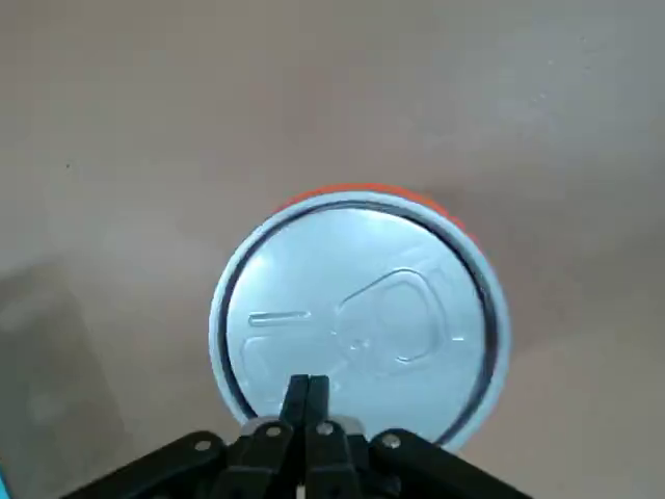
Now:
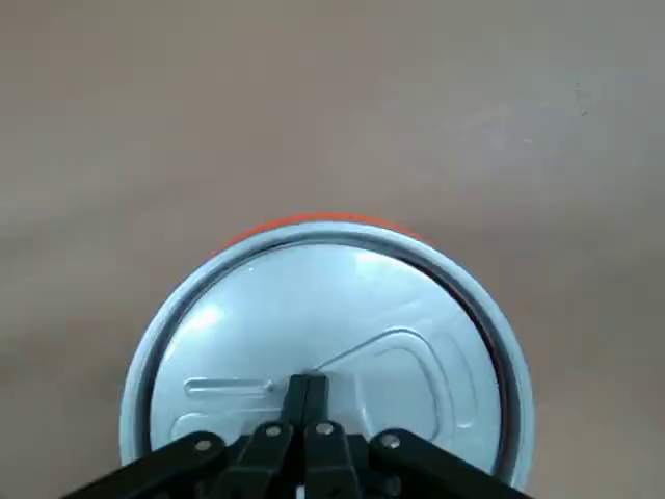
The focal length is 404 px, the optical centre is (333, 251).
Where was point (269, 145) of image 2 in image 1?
[306, 124]
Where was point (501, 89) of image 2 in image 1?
[517, 49]
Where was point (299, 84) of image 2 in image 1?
[328, 66]
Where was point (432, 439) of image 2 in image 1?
[433, 343]
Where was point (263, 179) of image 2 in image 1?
[303, 154]
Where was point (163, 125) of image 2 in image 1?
[216, 115]
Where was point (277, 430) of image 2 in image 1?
on the gripper
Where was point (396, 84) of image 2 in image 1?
[416, 56]
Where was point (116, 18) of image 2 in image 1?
[170, 26]
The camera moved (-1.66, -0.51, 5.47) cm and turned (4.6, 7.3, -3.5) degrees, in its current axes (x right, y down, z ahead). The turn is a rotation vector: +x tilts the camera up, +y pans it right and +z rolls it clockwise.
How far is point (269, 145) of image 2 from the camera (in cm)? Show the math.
Match in image 1: (306, 124)
Lens distortion: small
With the camera's turn undone = (306, 124) rotated by (-4.6, -7.3, 3.5) degrees = (262, 154)
Disparity in y = 154 − 145 = 9 px, too small to triangulate
Depth ≈ 35.9 cm
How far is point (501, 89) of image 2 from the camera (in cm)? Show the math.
Match in image 1: (517, 49)
Lens distortion: small
With the camera's turn undone = (517, 49) rotated by (-4.6, -7.3, 3.5) degrees = (463, 106)
Disparity in x = 463 − 501 = -38 px
Pixels from centre = 463 − 333 = 130 px
Depth = (focal length × move right − pixels from centre × move ahead) ÷ disparity = (404 × (-1.66) − 130 × 5.47) ÷ (-38) = (-670.64 − 711.1) ÷ (-38) = -1381.74 ÷ (-38) = 36.4 cm
